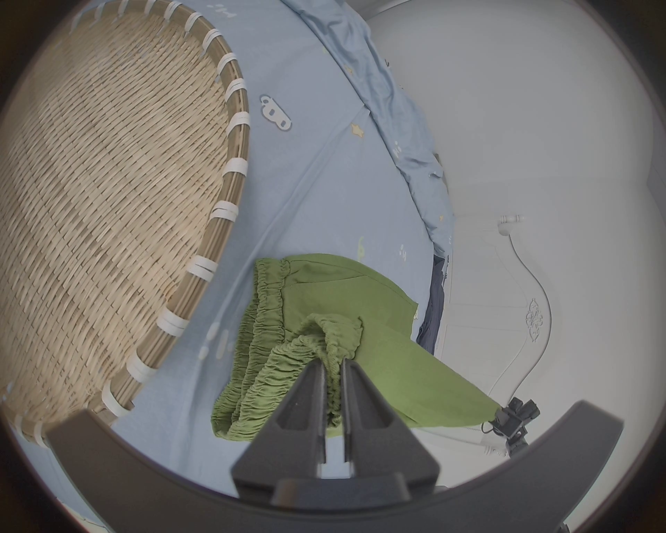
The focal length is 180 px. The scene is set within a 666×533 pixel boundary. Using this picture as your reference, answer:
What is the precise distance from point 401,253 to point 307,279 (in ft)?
1.062

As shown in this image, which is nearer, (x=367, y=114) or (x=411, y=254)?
(x=367, y=114)

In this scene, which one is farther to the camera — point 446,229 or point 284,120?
point 446,229

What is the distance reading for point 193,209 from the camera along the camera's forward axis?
96mm

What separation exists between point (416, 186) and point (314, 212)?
17.78 inches

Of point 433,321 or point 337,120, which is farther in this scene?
point 433,321

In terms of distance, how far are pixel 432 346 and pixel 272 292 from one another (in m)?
0.907

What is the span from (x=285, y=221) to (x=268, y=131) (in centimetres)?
10.6

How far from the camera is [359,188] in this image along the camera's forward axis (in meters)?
0.298

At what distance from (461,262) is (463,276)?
106mm

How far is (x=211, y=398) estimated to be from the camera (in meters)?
0.117

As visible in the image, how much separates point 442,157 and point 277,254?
1704 mm

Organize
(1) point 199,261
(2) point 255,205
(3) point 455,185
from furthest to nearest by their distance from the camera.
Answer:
(3) point 455,185, (2) point 255,205, (1) point 199,261

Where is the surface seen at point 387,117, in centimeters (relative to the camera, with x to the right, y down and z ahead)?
(13.7, -37.7, 36.1)

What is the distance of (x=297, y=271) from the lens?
0.598 ft

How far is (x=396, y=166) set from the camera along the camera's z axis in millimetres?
445

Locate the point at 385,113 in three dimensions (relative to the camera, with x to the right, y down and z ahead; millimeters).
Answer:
(131, -382, 355)

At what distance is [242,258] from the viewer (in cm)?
15.0

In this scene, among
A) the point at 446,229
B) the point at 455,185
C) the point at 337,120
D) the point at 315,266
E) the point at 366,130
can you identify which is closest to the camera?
the point at 315,266

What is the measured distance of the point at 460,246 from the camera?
1.088m

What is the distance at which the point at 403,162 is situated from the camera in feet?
1.445

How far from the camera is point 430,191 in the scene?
55.7cm

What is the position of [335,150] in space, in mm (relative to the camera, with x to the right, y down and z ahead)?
(4, -180, 249)
